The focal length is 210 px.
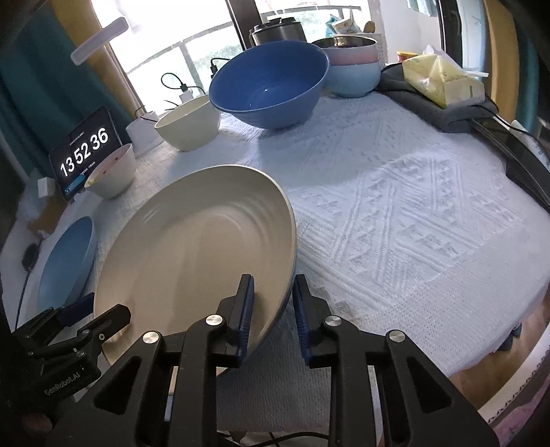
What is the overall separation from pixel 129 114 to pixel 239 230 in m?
0.525

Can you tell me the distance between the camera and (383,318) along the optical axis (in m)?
0.104

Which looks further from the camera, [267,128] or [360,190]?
[267,128]

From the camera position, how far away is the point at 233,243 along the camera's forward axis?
16.3cm

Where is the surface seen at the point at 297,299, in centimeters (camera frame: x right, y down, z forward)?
(1.2, 3.6, 9.6)

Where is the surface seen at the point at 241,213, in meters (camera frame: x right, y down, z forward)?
(-0.025, -0.009, 0.175)

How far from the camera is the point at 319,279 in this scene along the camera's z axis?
133 mm

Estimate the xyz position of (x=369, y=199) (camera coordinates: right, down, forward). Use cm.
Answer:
(8.0, -2.0, 16.0)

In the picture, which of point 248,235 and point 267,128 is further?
point 267,128

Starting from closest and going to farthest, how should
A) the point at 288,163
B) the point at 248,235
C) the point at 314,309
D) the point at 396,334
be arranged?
the point at 396,334, the point at 314,309, the point at 248,235, the point at 288,163

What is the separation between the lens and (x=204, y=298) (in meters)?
0.142

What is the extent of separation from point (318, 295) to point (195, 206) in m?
0.141

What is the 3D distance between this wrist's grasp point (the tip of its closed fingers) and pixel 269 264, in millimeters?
13

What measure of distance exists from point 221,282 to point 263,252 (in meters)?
0.038

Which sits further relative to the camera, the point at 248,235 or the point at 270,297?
the point at 248,235

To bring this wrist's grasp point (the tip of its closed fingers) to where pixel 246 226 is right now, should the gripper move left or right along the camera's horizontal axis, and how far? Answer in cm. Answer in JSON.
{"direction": "left", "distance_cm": 2.1}

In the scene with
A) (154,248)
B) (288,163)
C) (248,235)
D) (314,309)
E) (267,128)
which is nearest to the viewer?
(314,309)

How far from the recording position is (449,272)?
103mm

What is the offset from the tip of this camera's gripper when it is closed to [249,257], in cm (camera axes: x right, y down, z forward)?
(-1.7, -1.3, 2.1)

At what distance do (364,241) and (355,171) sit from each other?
0.259ft

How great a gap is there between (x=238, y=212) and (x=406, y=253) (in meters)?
0.135

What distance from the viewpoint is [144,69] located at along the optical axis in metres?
1.283

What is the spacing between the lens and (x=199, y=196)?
0.197 meters

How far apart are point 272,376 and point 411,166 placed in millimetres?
209

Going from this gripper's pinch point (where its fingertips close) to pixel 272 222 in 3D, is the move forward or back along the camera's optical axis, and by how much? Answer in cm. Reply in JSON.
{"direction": "forward", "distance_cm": 2.2}

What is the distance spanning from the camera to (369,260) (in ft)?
0.425

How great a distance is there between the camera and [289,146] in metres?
0.243
